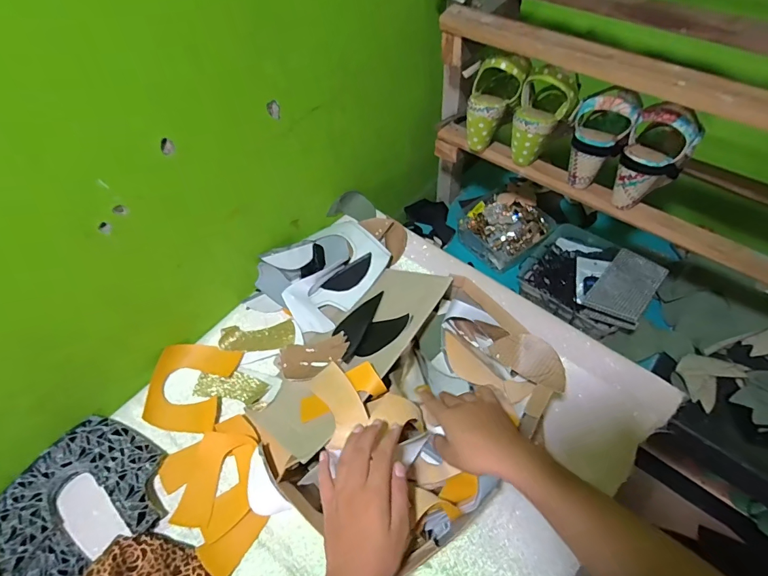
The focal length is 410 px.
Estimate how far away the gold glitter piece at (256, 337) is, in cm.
64.6
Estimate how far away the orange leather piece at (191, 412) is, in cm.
61.0
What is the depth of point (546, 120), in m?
0.603
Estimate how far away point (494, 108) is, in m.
0.635
